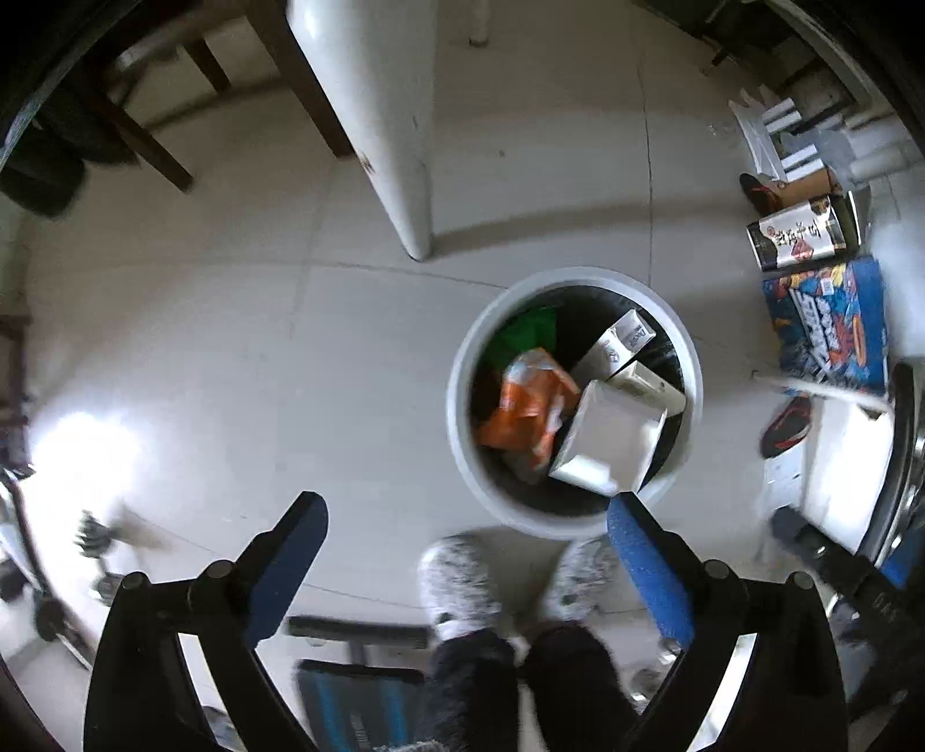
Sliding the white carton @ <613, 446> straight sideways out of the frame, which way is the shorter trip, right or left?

right

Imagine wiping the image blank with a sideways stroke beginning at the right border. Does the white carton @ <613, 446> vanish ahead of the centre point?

yes

